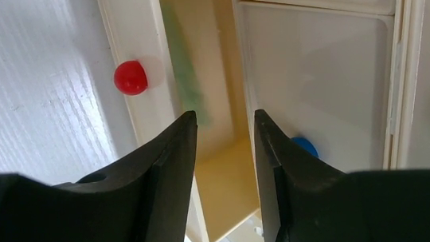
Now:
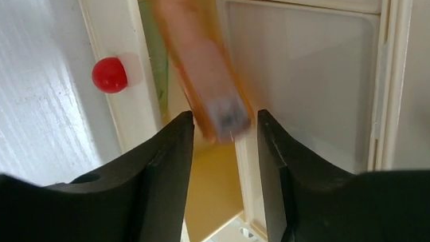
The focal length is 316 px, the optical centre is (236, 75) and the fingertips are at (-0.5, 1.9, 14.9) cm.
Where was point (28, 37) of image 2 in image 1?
[52, 42]
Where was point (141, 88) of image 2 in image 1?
[161, 90]
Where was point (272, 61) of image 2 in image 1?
[287, 61]
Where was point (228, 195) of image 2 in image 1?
[244, 192]
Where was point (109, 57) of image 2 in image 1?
[130, 60]
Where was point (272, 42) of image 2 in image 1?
[287, 43]
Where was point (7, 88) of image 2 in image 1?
[33, 91]
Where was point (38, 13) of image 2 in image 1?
[62, 20]
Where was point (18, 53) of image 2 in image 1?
[43, 57]
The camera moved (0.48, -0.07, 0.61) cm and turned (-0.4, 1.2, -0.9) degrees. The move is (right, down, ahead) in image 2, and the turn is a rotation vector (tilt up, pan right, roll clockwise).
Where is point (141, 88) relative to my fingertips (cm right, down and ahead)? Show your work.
Same point in image 1: (161, 90)
Lens distortion: small
Corrected for the turn = (161, 90) rotated by (0.4, -1.2, 0.9) degrees = (154, 87)
Shift in x = 154 − 141 = 13 px
Pixels from centre = 154 − 236 = -82 px
Depth = (focal length × move right − pixels from centre × move ahead) / shift = (316 × 0.48 − (-82) × 0.61) / 13 = (151.68 − (-50.02)) / 13 = 201.7 / 13 = 15.5 cm
Right of the camera = (x − centre x) × depth / focal length = (141 − 236) × 15.5 / 316 = -4.7 cm
Down from the camera = (y − centre y) × depth / focal length = (88 − 75) × 15.5 / 316 = 0.6 cm
Offset = (right, down, depth) − fingertips = (-4.7, 0.6, 15.5) − (-0.5, 1.9, 14.9) = (-4.2, -1.3, 0.6) cm
Between the fingers? maybe
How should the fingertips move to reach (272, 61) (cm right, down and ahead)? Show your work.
Same point in image 1: (287, 61)
Lens distortion: small
Corrected for the turn = (287, 61) rotated by (0.4, -1.2, 0.9) degrees = (280, 60)
Shift in x = 280 − 272 = 8 px, too small to triangulate
Estimated depth ≈ 13.6 cm
Right of the camera = (x − centre x) × depth / focal length = (272 − 236) × 13.6 / 316 = 1.5 cm
Down from the camera = (y − centre y) × depth / focal length = (61 − 75) × 13.6 / 316 = -0.6 cm
Offset = (right, down, depth) − fingertips = (1.5, -0.6, 13.6) − (-0.5, 1.9, 14.9) = (2.0, -2.5, -1.3) cm
Between the fingers? no
